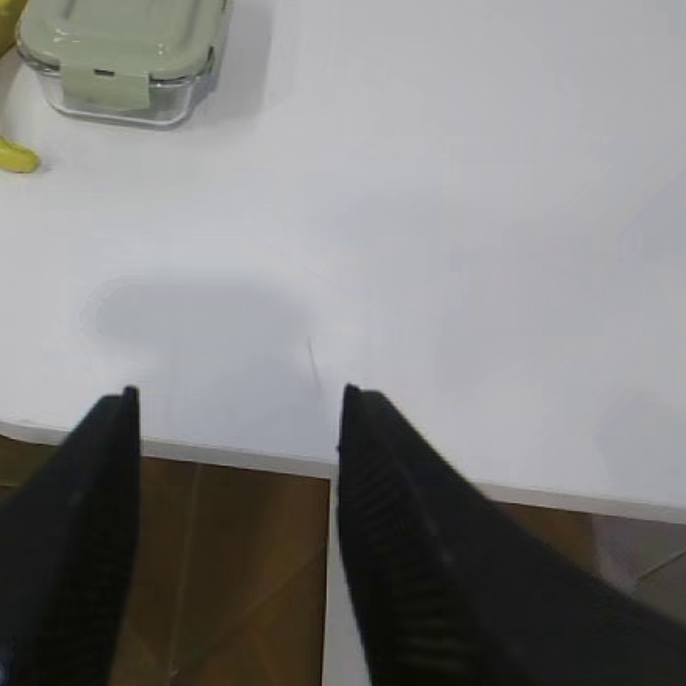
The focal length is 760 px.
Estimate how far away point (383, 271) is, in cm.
38.5
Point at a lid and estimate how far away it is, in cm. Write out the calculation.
Location: (125, 10)
Endpoints: (21, 23), (221, 23)
Size in pixels = 221 - 21 = 200 px
Real size ≈ 10.2 cm
Depth = focal length * real size / size in pixels = 760 * 10.2 / 200 = 38.8 cm
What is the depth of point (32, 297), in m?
0.35
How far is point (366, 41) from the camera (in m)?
0.49
